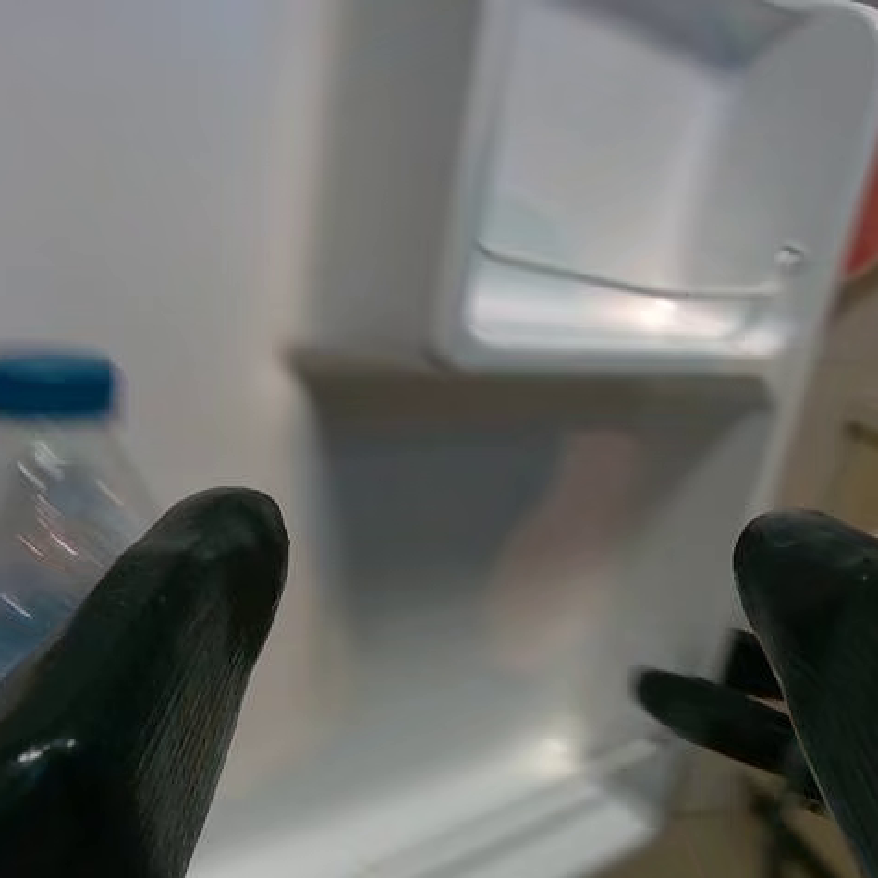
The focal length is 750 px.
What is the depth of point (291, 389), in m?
0.256
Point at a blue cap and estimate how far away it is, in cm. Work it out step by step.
Pixel: (24, 383)
Endpoints: (48, 352), (48, 416)
Size in the image = 416 - 352 = 64 px
True size: about 1.6 cm
Depth = focal length * true size / size in the image = 750 * 1.6 / 64 = 18.8 cm
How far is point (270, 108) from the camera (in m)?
0.225
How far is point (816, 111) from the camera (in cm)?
28.4
